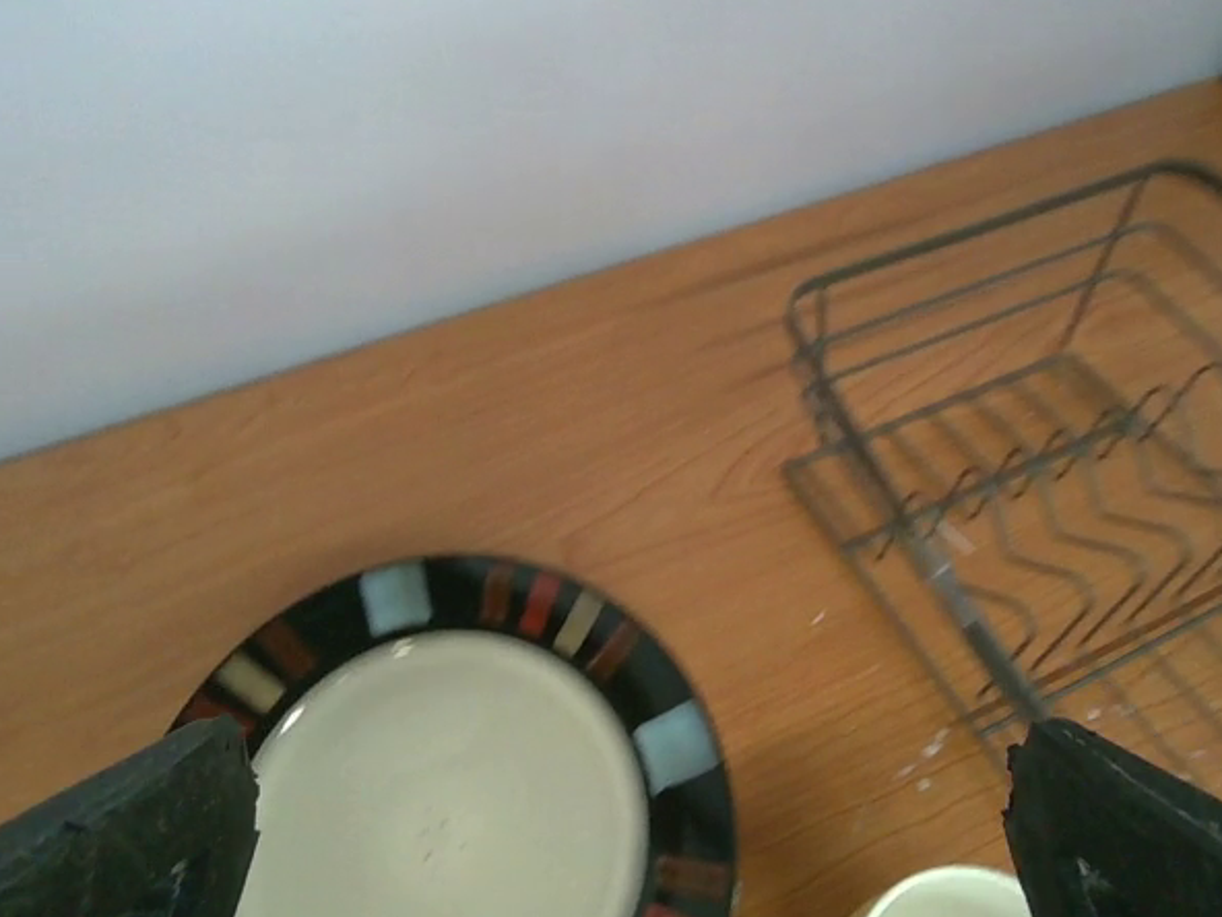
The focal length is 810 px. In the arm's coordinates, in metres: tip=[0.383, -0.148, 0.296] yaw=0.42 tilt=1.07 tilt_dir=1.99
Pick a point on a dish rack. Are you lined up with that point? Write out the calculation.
Dish rack: at (1045, 471)
Where the gripper would land if lowered vertically: below the image
Offset right in the image ≈ 0.236 m
Offset up in the image ≈ 0.246 m
Image right, in the arm's axes = (cos(yaw), sin(yaw)) = (cos(0.42), sin(0.42)) = (0.913, 0.408)
Image up, in the arm's axes = (-sin(yaw), cos(yaw)) = (-0.408, 0.913)
Move = offset right × image right + offset up × image up = 0.236 × (0.913, 0.408) + 0.246 × (-0.408, 0.913) = (0.115, 0.321) m
Goal = tip + move = (0.383, -0.148) + (0.115, 0.321) = (0.498, 0.173) m
Length of the move = √(0.115² + 0.321²) = 0.341 m
Lined up (within 0.02 m)? 0.341 ≥ 0.02, so no
